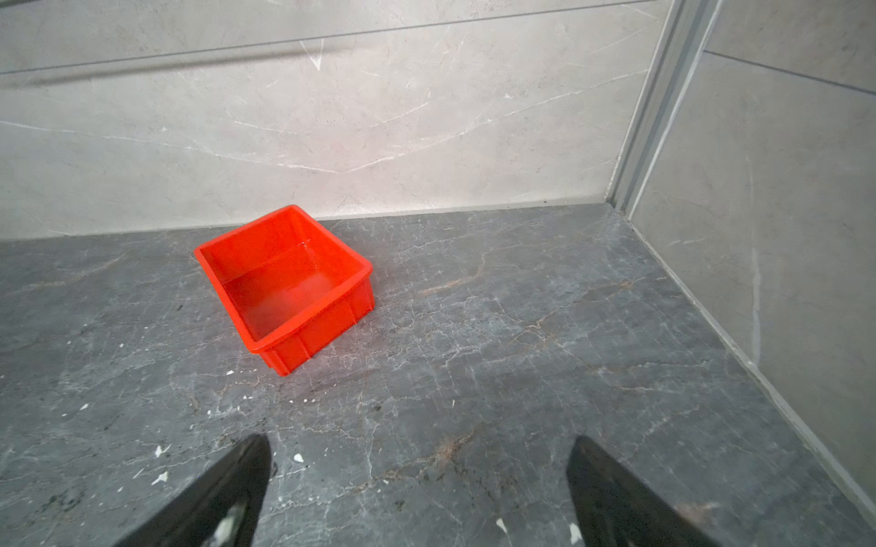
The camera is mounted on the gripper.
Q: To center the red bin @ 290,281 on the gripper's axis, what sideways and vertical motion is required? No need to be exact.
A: left by 0.17 m; down by 0.10 m
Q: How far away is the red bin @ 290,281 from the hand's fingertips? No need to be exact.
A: 0.34 m
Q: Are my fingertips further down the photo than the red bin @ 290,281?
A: yes
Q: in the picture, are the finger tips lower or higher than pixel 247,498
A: higher
